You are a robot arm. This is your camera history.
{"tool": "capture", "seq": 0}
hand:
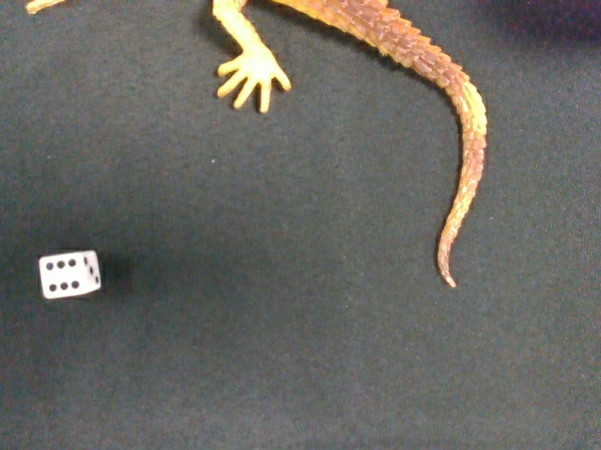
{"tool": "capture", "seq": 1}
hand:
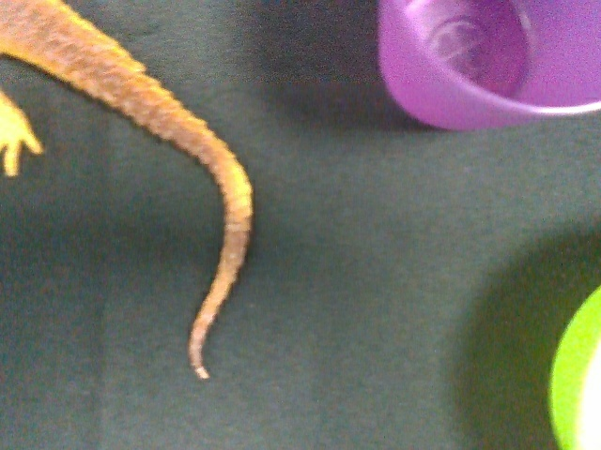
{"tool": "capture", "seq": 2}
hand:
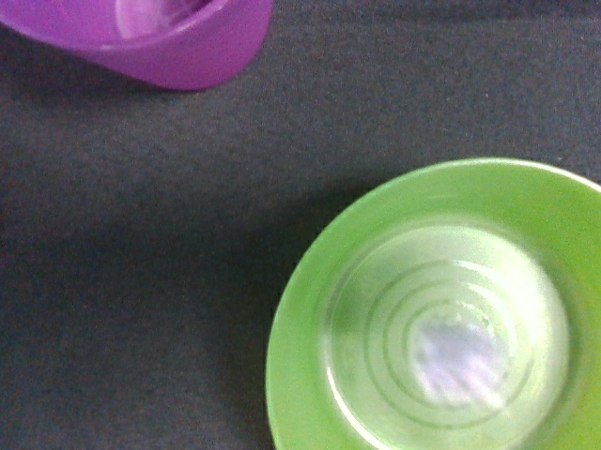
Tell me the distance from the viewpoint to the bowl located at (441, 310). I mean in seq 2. 0.198 meters.
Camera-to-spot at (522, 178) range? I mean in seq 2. 0.162 meters.
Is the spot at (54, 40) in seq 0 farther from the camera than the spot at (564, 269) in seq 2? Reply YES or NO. YES.
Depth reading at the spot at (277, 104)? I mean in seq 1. 0.210 meters.
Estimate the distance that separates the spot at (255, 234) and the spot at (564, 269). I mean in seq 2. 0.105 meters.
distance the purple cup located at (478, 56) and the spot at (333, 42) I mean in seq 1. 0.052 meters.
